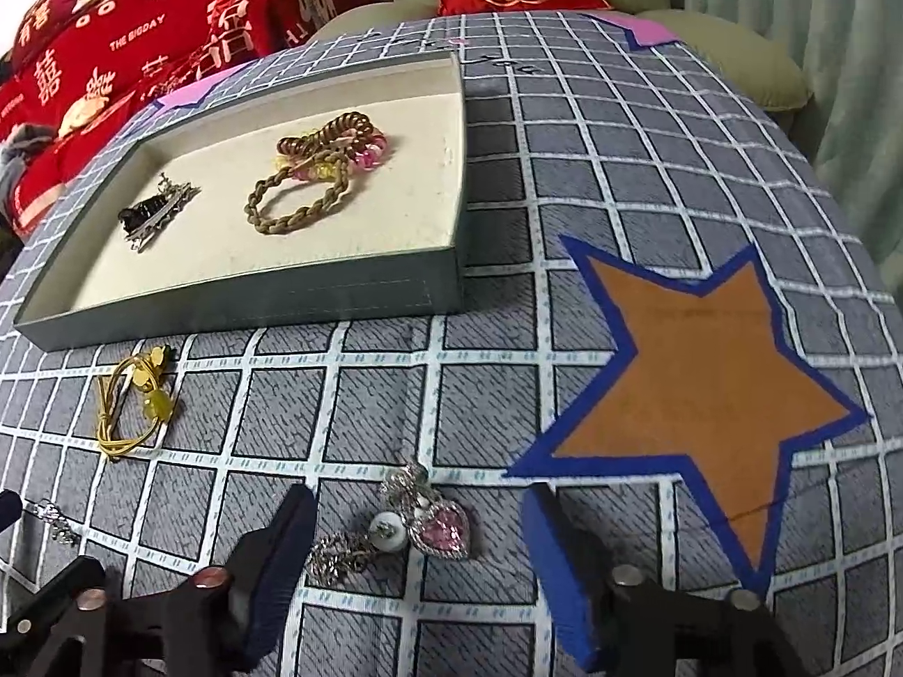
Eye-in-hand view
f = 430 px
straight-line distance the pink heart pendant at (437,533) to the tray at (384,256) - 4 in
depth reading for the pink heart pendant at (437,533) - 5 in
